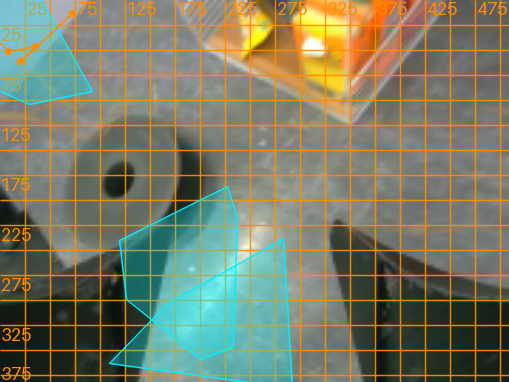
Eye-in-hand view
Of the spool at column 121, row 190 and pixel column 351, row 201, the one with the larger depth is the spool at column 121, row 190.
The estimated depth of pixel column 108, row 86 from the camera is 60 cm.
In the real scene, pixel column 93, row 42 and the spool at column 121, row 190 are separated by 40 cm, point to point.
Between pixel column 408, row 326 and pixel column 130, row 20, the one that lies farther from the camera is pixel column 130, row 20.
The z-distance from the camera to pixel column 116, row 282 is 9 cm.
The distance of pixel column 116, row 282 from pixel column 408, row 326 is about 8 cm.
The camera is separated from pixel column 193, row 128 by 50 cm.
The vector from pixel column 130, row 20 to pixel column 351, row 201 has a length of 58 cm.
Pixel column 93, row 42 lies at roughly 66 cm from the camera.
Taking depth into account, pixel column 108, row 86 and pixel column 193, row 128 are 24 cm apart.
